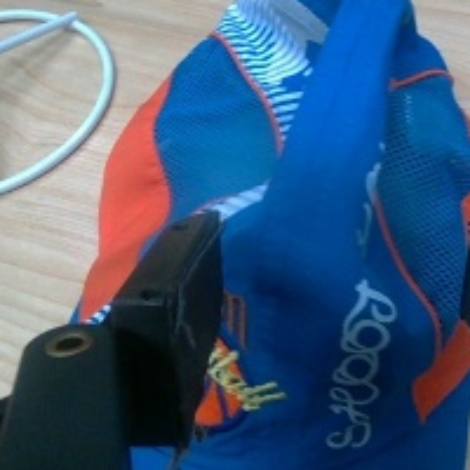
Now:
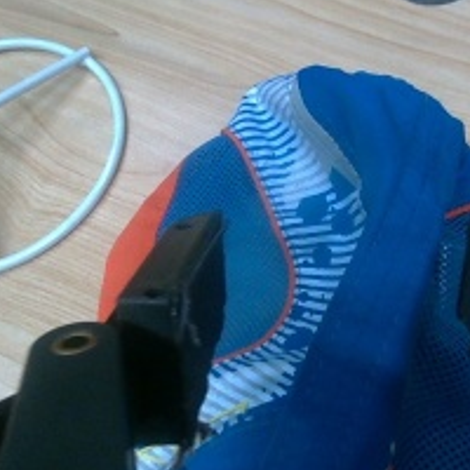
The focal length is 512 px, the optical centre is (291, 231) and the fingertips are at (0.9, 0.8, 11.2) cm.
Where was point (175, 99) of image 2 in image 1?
[158, 49]
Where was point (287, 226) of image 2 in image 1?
[273, 95]
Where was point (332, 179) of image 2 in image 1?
[308, 55]
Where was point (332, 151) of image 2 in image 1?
[308, 22]
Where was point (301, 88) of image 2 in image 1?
out of view
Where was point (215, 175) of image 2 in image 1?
[203, 70]
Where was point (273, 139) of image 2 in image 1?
[254, 41]
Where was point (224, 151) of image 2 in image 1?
[210, 52]
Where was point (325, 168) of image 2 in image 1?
[301, 46]
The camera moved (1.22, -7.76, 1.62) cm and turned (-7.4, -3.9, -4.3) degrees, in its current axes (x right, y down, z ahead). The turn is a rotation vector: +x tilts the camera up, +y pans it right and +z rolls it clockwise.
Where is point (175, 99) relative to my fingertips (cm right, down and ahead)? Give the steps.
In image 1: (158, 49)
Lens distortion: small
With the camera's turn undone = (158, 49) rotated by (7.4, 3.9, 4.3) degrees = (205, -35)
Disparity in y = -35 − 99 = -134 px
Pixels from centre = -35 − 231 = -266 px
Depth = (focal length × move down − pixels from centre × move ahead) / disparity = (512 × (-7.76) − (-266) × 1.62) / (-134) = (-3973.12 − (-430.92)) / (-134) = -3542.2 / (-134) = 26.4 cm
Right of the camera = (x − centre x) × depth / focal length = (175 − 291) × 26.4 / 512 = -6.0 cm
Down from the camera = (y − centre y) × depth / focal length = (99 − 231) × 26.4 / 512 = -6.8 cm
Offset = (right, down, depth) − fingertips = (-6.0, -6.8, 26.4) − (0.9, 0.8, 11.2) = (-6.9, -7.6, 15.2) cm
Between the fingers? no
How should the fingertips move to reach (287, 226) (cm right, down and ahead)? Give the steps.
In image 1: (273, 95)
Lens distortion: small
With the camera's turn undone = (273, 95) rotated by (7.4, 3.9, 4.3) degrees = (321, 22)
Disparity in y = 22 − 226 = -204 px
Pixels from centre = 22 − 231 = -209 px
Depth = (focal length × move down − pixels from centre × move ahead) / disparity = (512 × (-7.76) − (-209) × 1.62) / (-204) = (-3973.12 − (-338.58)) / (-204) = -3634.54 / (-204) = 17.8 cm
Right of the camera = (x − centre x) × depth / focal length = (287 − 291) × 17.8 / 512 = -0.1 cm
Down from the camera = (y − centre y) × depth / focal length = (226 − 231) × 17.8 / 512 = -0.2 cm
Offset = (right, down, depth) − fingertips = (-0.1, -0.2, 17.8) − (0.9, 0.8, 11.2) = (-1.0, -1.0, 6.6) cm
Between the fingers? no
